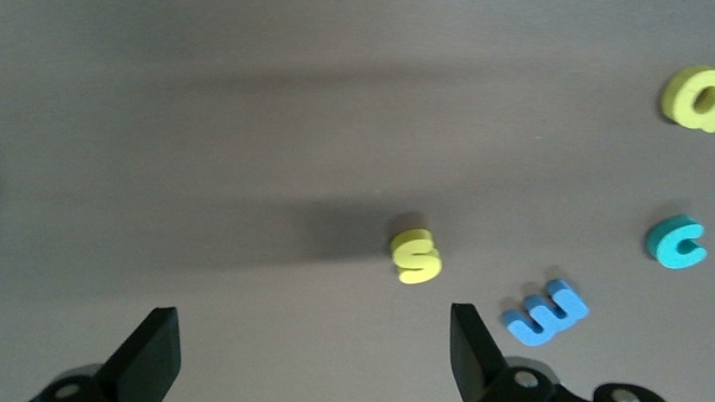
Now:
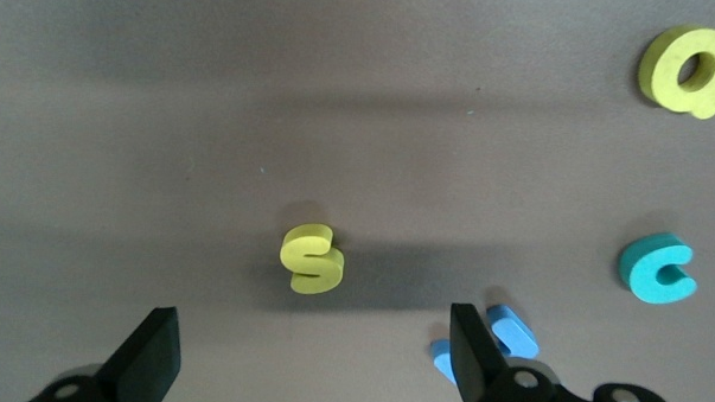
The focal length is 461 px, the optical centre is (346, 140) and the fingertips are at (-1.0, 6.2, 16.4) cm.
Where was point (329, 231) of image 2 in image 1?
[429, 234]
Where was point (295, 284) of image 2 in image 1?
[403, 276]
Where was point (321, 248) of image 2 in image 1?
[426, 248]
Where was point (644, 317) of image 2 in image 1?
[669, 280]
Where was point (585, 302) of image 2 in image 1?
[622, 272]
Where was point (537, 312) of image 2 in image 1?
[585, 283]
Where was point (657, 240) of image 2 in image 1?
[676, 221]
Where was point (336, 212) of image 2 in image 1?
[432, 218]
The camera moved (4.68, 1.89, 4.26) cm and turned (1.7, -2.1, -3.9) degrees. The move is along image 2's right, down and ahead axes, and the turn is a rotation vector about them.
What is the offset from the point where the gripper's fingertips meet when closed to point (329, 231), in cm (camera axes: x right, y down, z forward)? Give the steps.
In image 1: (429, 234)
Lens distortion: small
Corrected for the turn = (429, 234) rotated by (-1.7, 2.1, 3.9) degrees = (440, 255)
Shift in x = 440 - 329 = 111 px
Pixels from centre = 440 - 346 = 94 px
Depth = (focal length × move right - pixels from centre × move ahead) / shift = (461 × 4.68 - 94 × 4.26) / 111 = (2157.48 - 400.44) / 111 = 1757.04 / 111 = 15.8 cm
Right of the camera = (x - centre x) × depth / focal length = (329 - 346) × 15.8 / 461 = -0.6 cm
Down from the camera = (y - centre y) × depth / focal length = (231 - 140) × 15.8 / 461 = 3.1 cm
Offset = (right, down, depth) - fingertips = (-0.6, 3.1, 15.8) - (-1.0, 6.2, 16.4) = (0.4, -3.1, -0.6) cm
Between the fingers? no
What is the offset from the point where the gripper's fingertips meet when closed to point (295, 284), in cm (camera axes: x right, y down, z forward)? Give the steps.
In image 1: (403, 276)
Lens distortion: small
Corrected for the turn = (403, 276) rotated by (-1.7, 2.1, 3.9) degrees = (411, 296)
Shift in x = 411 - 295 = 116 px
Pixels from centre = 411 - 346 = 65 px
Depth = (focal length × move right - pixels from centre × move ahead) / shift = (461 × 4.68 - 65 × 4.26) / 116 = (2157.48 - 276.9) / 116 = 1880.58 / 116 = 16.2 cm
Right of the camera = (x - centre x) × depth / focal length = (295 - 346) × 16.2 / 461 = -1.8 cm
Down from the camera = (y - centre y) × depth / focal length = (284 - 140) × 16.2 / 461 = 5.1 cm
Offset = (right, down, depth) - fingertips = (-1.8, 5.1, 16.2) - (-1.0, 6.2, 16.4) = (-0.8, -1.1, -0.2) cm
Between the fingers? maybe
